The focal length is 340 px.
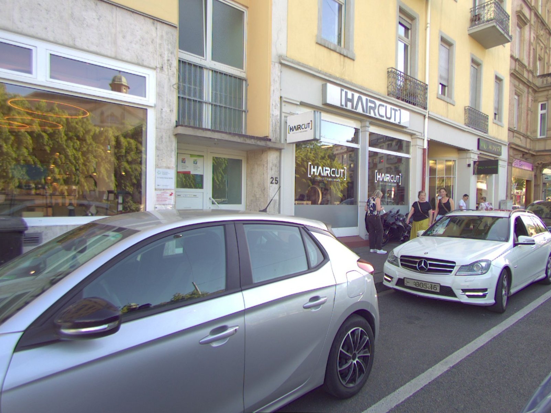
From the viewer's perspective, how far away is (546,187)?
22.1m

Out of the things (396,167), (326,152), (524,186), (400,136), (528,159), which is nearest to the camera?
(400,136)

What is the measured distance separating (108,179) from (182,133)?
3482 mm

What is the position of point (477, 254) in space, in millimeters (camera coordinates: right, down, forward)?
(2875, 653, 4777)

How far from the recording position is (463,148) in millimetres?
15068

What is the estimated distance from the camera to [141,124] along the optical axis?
6.57m

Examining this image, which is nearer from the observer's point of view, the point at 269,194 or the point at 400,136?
the point at 269,194

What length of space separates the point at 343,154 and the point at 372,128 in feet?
4.13

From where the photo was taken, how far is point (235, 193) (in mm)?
8767

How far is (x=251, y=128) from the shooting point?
26.7 ft

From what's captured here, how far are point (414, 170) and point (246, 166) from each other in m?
6.68

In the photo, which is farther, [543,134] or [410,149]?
[543,134]

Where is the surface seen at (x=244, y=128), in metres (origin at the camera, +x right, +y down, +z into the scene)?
(-0.75, -1.82, 8.32)

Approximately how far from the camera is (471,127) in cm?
1430

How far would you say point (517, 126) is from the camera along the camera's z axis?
62.9ft

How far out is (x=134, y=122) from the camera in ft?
23.8

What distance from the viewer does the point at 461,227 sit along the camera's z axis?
689 centimetres

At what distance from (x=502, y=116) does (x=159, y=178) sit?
18.0m

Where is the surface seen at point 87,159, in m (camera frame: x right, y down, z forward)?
(-5.81, -1.42, 10.76)

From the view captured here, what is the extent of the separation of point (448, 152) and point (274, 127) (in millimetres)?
10636

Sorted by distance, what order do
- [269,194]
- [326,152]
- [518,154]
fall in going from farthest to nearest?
1. [518,154]
2. [326,152]
3. [269,194]

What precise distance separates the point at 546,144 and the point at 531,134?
144cm

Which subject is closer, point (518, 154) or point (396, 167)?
point (396, 167)
